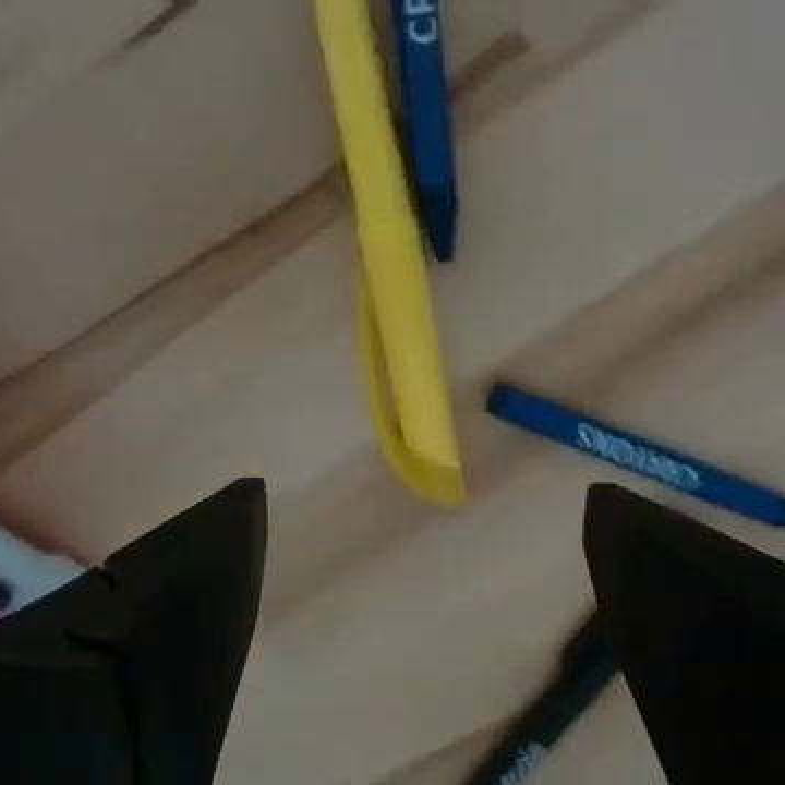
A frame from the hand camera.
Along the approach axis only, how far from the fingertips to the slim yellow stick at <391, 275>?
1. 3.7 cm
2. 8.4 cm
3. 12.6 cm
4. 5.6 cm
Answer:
1.
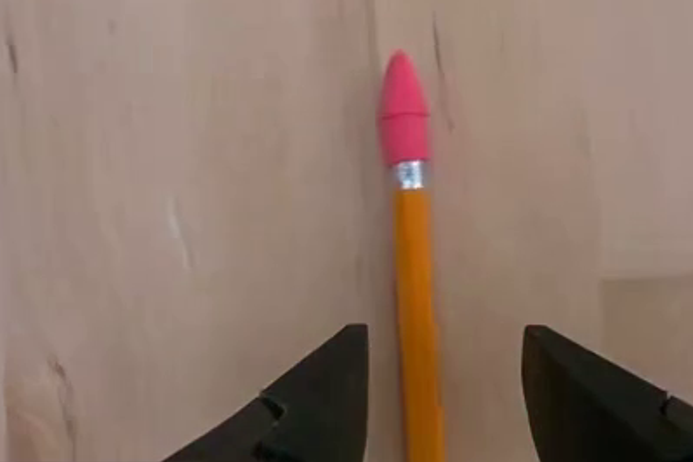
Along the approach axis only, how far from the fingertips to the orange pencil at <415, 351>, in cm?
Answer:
0.7 cm
